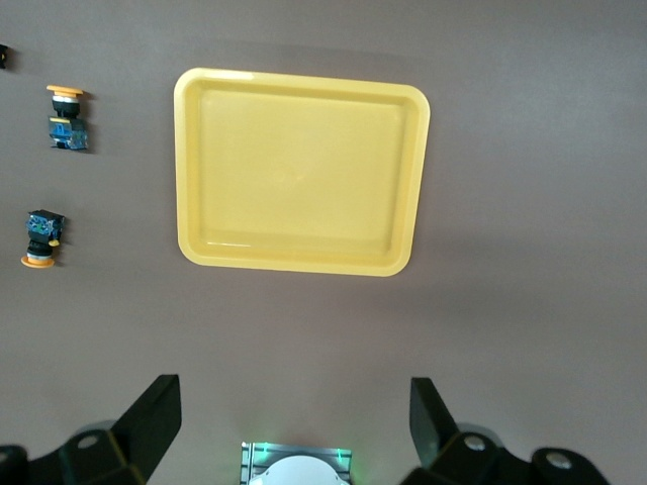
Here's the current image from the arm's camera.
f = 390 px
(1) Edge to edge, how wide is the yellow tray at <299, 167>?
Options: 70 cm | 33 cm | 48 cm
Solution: 33 cm
